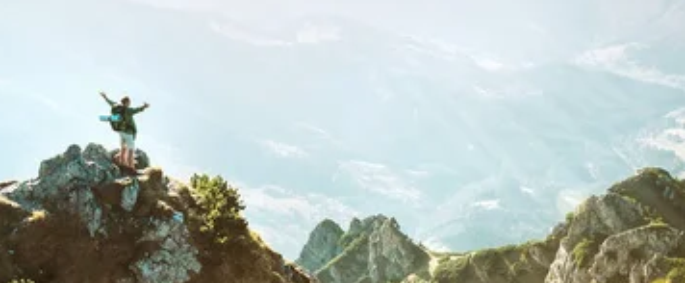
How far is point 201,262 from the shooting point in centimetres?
5078

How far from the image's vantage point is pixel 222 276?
167ft

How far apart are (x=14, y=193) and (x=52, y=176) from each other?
2.47 metres

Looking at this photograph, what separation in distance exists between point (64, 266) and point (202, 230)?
29.7ft

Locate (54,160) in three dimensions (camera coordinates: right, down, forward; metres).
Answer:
(-19.40, 1.24, 51.28)

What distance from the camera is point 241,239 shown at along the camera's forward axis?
175ft

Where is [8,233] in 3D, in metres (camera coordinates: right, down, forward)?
(-20.44, 5.64, 47.09)

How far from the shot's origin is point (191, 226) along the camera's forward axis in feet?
170

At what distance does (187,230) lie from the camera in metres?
51.2

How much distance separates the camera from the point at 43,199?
49.3 metres

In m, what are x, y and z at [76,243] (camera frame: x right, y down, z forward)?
(-16.67, 6.39, 47.68)

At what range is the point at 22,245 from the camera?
46.9 m

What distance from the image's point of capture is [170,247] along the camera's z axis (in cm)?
4952

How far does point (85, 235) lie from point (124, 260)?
2903 millimetres

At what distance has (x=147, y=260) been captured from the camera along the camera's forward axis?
4840 cm

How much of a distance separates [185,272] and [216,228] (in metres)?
4.45

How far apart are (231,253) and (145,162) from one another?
10.3 meters

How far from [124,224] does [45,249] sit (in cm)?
483
